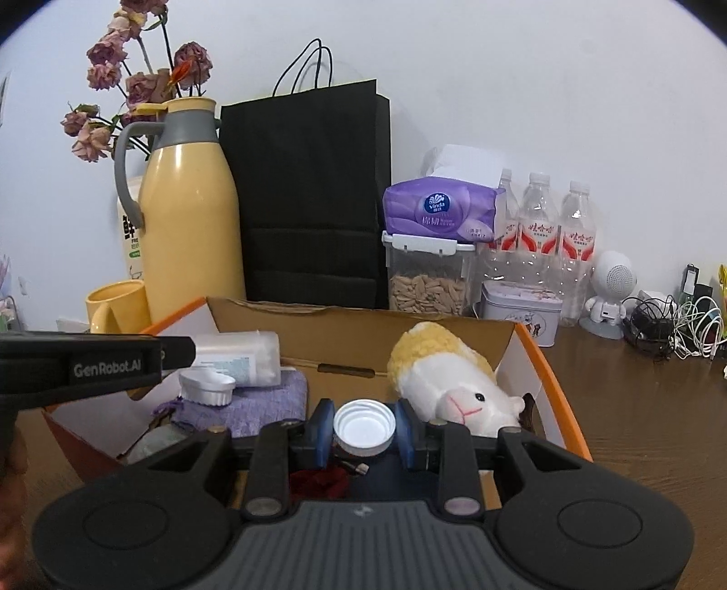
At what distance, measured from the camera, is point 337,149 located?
38.6cm

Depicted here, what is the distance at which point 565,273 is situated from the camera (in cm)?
43.3

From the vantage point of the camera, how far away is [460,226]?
0.359 metres

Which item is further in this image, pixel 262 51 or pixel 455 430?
pixel 262 51

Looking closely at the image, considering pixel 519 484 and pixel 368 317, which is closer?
pixel 519 484

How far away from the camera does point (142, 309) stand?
0.379 meters

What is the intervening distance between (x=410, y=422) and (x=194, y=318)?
0.943 ft

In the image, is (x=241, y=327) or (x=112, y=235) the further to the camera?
(x=112, y=235)

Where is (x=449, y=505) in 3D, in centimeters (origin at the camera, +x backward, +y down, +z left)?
(-5.7, 3.4, -1.6)

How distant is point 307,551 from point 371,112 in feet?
1.397

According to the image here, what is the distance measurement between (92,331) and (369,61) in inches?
21.60

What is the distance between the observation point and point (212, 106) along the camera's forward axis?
32.4cm

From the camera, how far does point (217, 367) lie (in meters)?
0.240

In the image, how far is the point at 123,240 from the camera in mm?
426

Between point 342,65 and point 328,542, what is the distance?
1.955ft

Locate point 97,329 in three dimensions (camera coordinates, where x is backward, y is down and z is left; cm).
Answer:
(-30.4, 0.2, 31.2)

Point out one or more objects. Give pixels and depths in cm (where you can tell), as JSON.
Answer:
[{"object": "purple knit cloth", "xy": [268, 400], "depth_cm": 24.6}, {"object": "seed container", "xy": [427, 272], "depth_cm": 40.3}, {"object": "white round cap", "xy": [364, 425], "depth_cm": 12.4}, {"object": "tin", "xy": [523, 309], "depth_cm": 38.8}, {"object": "clear plastic case", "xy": [246, 354]}, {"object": "box", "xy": [541, 359], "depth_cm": 22.0}]

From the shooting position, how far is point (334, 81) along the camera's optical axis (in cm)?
44.0
